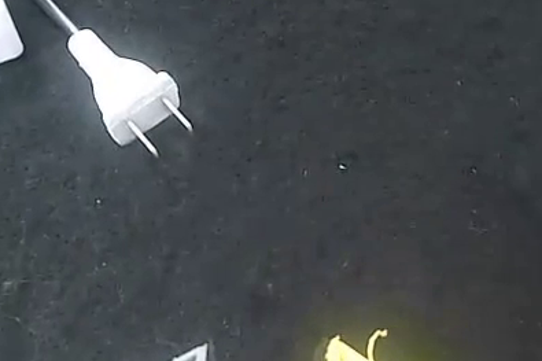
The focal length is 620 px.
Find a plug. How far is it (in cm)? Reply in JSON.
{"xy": [139, 98], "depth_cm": 19.0}
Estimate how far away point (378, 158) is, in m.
0.20
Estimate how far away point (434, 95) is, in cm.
20.9
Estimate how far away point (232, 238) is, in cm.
18.8
